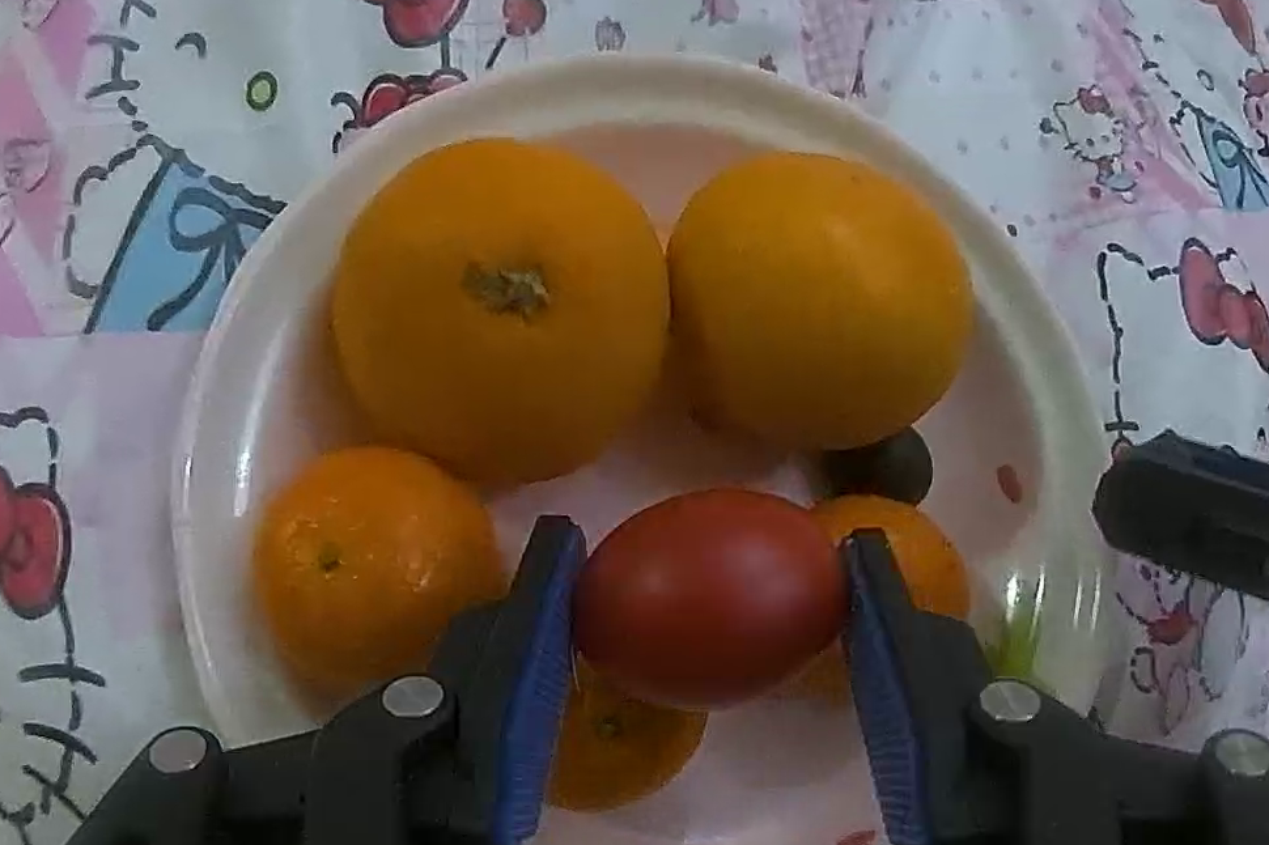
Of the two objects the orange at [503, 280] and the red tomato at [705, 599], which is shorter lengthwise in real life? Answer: the red tomato
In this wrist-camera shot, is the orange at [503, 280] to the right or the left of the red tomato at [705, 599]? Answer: left
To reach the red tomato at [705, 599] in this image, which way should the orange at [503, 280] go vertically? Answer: down
